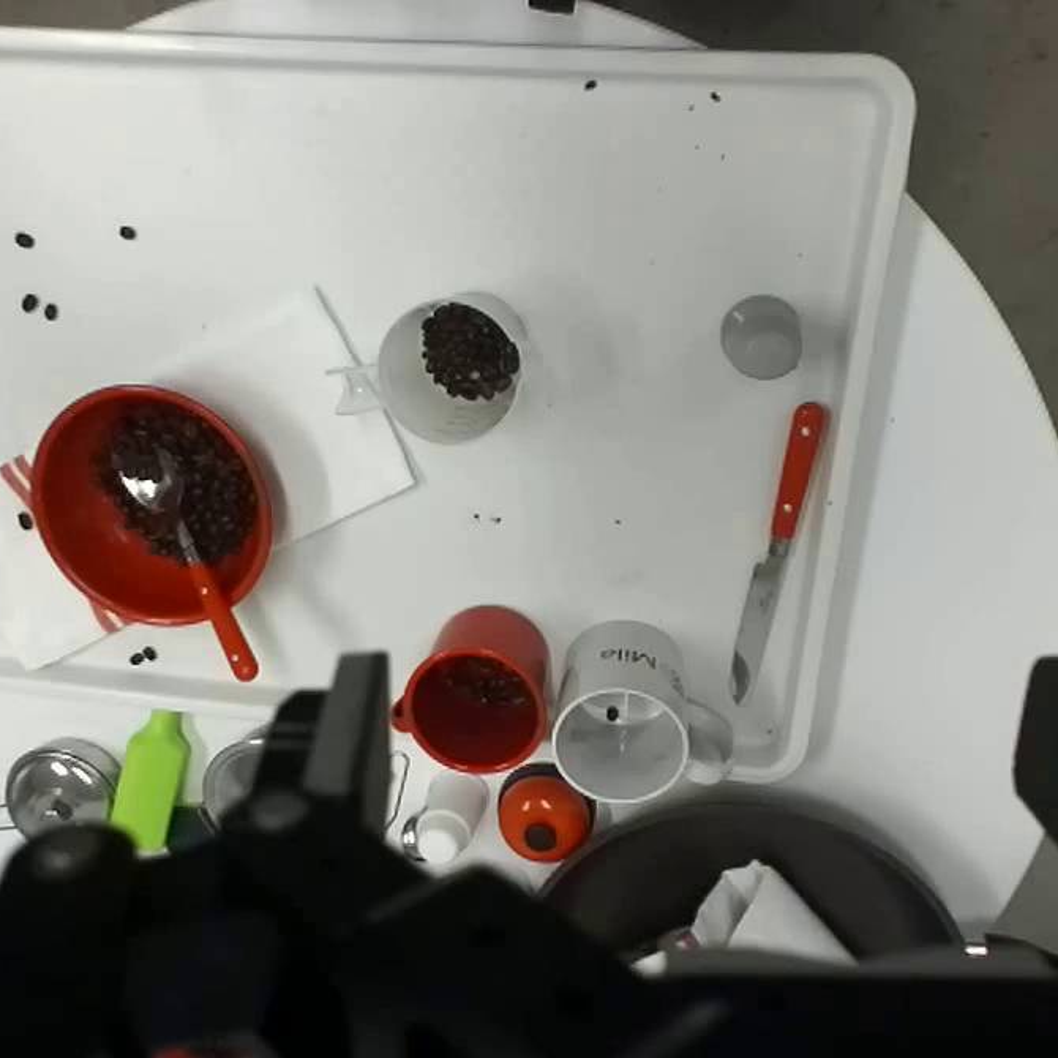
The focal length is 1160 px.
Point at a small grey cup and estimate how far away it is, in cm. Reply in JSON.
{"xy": [761, 338], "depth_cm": 67.4}
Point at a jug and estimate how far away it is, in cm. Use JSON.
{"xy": [417, 406], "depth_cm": 73.8}
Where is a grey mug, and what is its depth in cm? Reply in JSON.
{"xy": [624, 733], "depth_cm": 78.1}
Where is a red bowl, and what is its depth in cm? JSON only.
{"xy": [68, 544], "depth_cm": 77.1}
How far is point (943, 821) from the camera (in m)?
0.802
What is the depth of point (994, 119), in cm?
137.8
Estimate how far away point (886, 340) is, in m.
0.689
